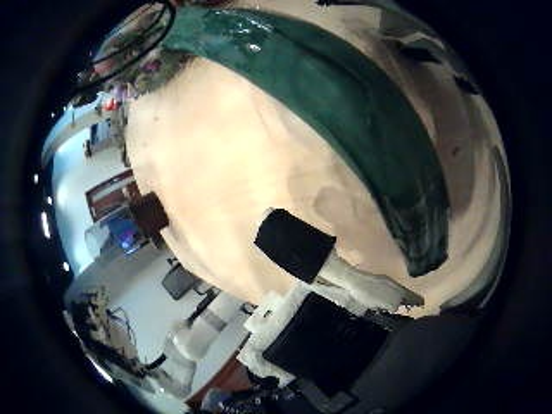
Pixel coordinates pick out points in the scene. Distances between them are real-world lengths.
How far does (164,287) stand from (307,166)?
2.55 metres

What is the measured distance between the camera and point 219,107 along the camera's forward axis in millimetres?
88

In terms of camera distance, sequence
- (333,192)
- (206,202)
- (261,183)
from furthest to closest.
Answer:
1. (206,202)
2. (261,183)
3. (333,192)

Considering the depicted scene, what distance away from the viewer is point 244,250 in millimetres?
162

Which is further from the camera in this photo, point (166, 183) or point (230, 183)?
point (166, 183)

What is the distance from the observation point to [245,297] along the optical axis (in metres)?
0.27

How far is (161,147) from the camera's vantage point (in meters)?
0.16

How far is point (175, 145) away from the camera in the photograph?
0.14 meters

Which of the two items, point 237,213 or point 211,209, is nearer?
point 237,213

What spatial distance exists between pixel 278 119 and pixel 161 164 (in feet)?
0.78

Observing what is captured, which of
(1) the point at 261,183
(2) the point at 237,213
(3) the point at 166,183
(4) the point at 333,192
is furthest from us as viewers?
(3) the point at 166,183

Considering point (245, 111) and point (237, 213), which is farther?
point (237, 213)

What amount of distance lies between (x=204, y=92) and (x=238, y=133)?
2.39 inches

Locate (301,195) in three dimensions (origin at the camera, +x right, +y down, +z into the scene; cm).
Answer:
(2.0, -0.6, 9.1)

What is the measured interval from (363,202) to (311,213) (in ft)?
0.12

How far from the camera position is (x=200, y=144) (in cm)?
11.6

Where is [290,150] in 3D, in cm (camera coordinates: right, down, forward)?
(1.2, -3.4, 8.0)

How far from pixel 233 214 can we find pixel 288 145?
3.64 inches

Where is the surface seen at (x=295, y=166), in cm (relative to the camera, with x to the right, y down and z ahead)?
(1.5, -2.5, 8.3)

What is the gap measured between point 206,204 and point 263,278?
5.15 inches

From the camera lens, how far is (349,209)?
0.08m

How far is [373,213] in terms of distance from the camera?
70 millimetres

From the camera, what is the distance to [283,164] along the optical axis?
8.7 cm
